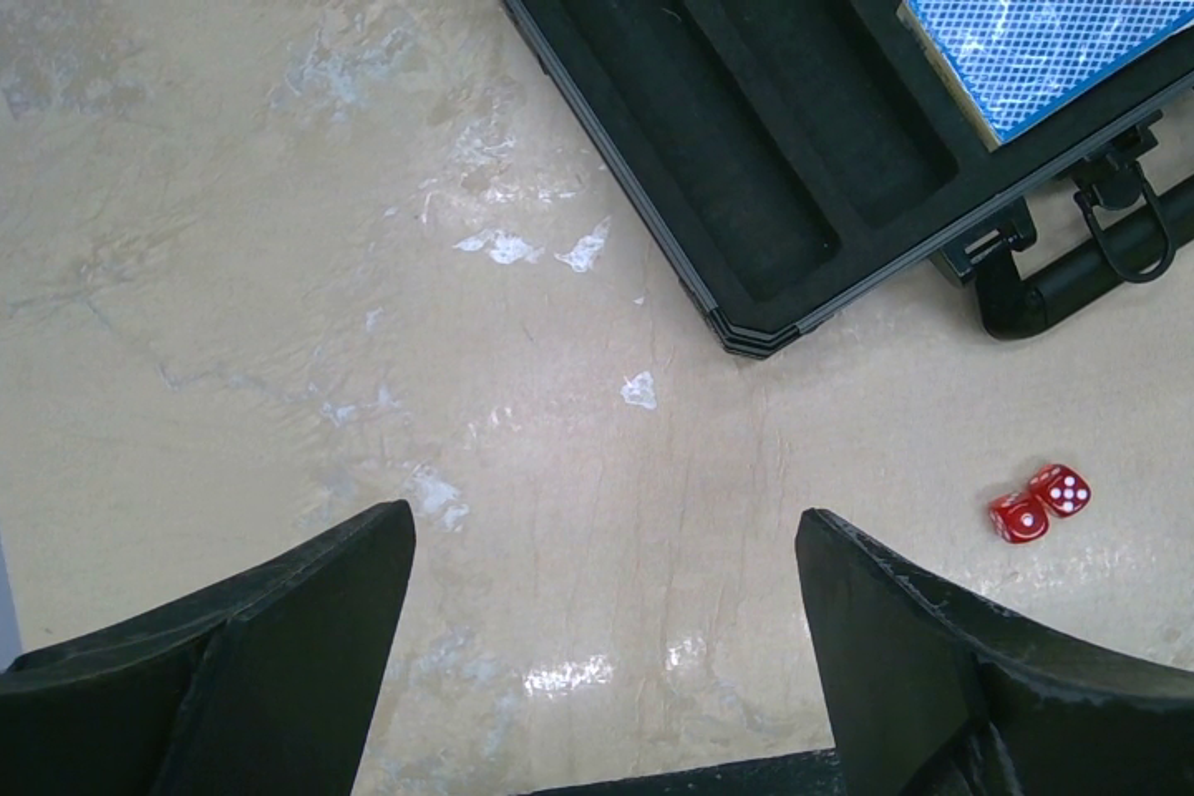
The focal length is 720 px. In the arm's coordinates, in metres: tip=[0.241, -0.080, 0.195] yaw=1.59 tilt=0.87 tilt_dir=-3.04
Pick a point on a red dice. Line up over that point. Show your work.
Red dice: pixel (1057, 485)
Spot straight below the gripper: (661, 463)
Offset right in the image ~ 0.171 m
Offset up in the image ~ -0.006 m
Image right, in the arm's axes = (cos(yaw), sin(yaw)) = (cos(1.59), sin(1.59)) = (-0.019, 1.000)
Image up, in the arm's axes = (-sin(yaw), cos(yaw)) = (-1.000, -0.019)
Move = offset right * image right + offset up * image up = 0.171 * (-0.019, 1.000) + (-0.006) * (-1.000, -0.019) = (0.003, 0.171) m
Goal = tip + move = (0.241, -0.080) + (0.003, 0.171) = (0.244, 0.091) m
Length of the move = sqrt(0.003**2 + 0.171**2) = 0.171 m
Lined up before moving (within 0.02 m)? 0.171 >= 0.02, so no
